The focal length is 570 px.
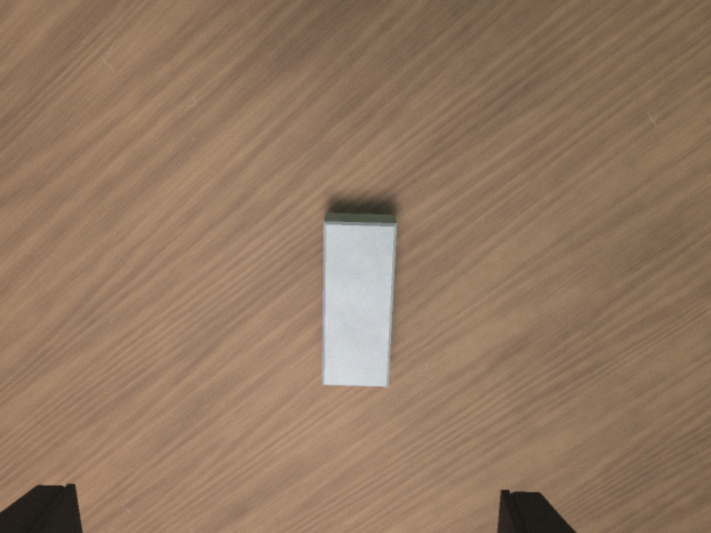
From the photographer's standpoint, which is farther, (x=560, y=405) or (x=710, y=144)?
(x=560, y=405)

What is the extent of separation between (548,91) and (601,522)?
0.899 feet

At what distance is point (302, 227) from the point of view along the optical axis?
0.306 m

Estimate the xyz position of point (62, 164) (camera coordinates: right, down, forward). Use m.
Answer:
(-0.153, -0.053, 0.297)

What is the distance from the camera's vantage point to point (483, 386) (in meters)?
0.336

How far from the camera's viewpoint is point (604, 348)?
1.072 ft

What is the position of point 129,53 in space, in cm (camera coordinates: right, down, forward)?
(-11.1, -10.5, 27.9)

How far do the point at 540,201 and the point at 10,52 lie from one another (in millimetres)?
278

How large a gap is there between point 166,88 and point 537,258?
21.3cm

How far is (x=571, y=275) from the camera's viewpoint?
313 millimetres

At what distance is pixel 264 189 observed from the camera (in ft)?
0.983

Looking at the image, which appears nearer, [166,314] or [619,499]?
[166,314]

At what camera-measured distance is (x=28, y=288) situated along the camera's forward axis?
319mm

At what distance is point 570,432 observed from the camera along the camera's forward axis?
1.133 feet

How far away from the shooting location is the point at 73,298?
0.321 meters

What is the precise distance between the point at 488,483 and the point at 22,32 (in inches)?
14.22

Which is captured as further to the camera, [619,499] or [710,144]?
[619,499]

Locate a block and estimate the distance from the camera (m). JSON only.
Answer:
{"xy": [358, 298], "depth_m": 0.296}
